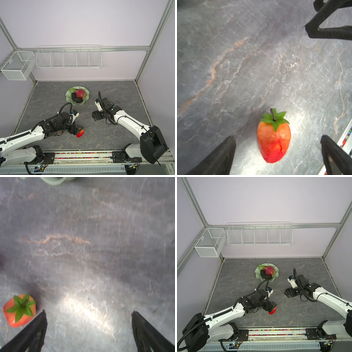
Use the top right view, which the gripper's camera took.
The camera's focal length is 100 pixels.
Give the distance from the end effector fingertips to the strawberry near [273, 140].
a: 2 cm b: 1 cm c: 5 cm d: 3 cm
=> c
